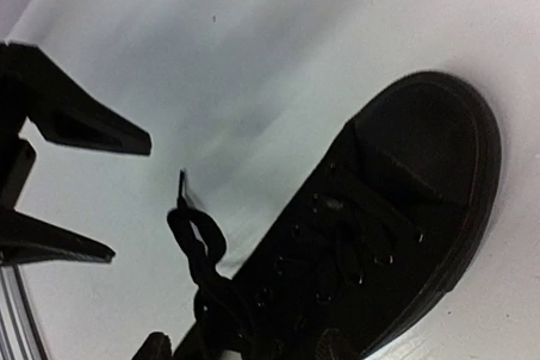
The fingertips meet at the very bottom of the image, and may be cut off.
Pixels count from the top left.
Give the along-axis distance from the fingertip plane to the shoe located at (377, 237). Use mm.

~69 millimetres

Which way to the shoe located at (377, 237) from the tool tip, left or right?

right

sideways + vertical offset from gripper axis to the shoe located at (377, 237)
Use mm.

right by 54 millimetres and down by 24 millimetres

